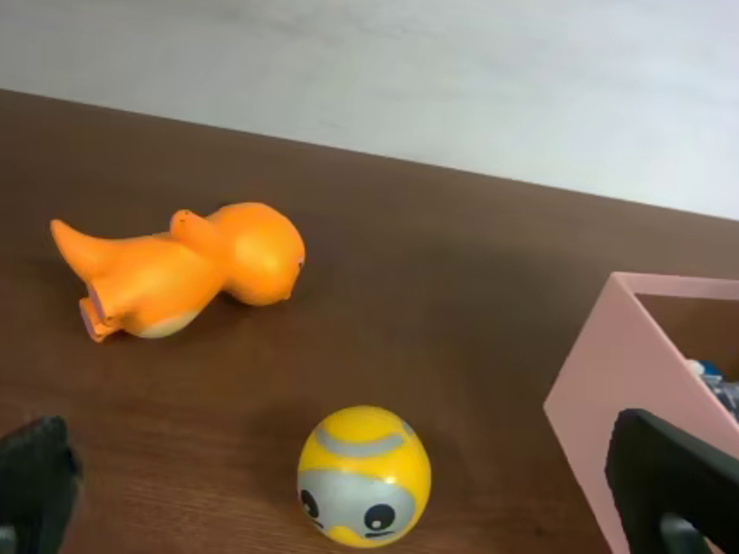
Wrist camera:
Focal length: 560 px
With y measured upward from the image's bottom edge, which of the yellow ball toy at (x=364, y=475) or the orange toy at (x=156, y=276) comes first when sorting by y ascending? The yellow ball toy
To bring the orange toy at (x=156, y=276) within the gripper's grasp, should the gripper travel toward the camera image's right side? No
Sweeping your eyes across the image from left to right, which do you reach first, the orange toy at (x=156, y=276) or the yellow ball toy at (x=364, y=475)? The orange toy
